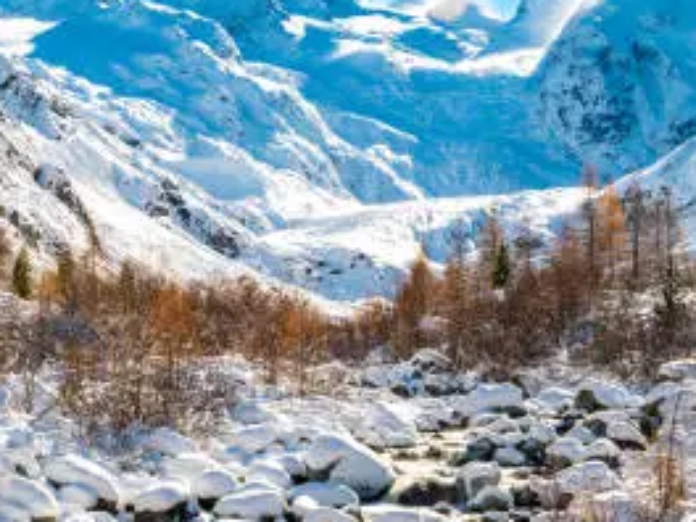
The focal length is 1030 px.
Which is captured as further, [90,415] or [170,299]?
[170,299]

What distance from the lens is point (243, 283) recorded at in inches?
2568

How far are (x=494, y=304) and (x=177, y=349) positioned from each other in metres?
26.4

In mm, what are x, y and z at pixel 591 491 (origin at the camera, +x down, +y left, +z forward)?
(4126, -4321, 19237)

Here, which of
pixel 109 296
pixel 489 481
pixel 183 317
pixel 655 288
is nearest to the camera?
pixel 489 481

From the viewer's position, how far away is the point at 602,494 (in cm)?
1895

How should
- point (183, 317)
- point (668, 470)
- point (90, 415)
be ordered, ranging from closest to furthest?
point (668, 470) → point (90, 415) → point (183, 317)

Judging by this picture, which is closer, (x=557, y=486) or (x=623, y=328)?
(x=557, y=486)

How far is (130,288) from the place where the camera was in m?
46.3

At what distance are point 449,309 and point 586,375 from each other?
63.3 ft

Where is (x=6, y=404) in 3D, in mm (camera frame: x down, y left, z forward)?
(3761, 8928, 26399)

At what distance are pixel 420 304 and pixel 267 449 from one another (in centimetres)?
4193

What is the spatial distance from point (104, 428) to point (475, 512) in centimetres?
961

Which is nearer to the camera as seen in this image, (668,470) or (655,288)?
(668,470)

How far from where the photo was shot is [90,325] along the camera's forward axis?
133 feet

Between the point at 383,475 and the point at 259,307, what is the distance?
35.0m

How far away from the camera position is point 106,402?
85.7 ft

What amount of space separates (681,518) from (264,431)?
12843 mm

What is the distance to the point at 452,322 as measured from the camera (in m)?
54.8

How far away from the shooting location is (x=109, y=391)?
26.8m

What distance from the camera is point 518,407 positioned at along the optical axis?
3407 centimetres

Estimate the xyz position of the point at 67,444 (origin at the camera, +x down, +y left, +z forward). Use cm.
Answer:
(423, 649, 2348)

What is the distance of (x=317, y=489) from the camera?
21.8 meters
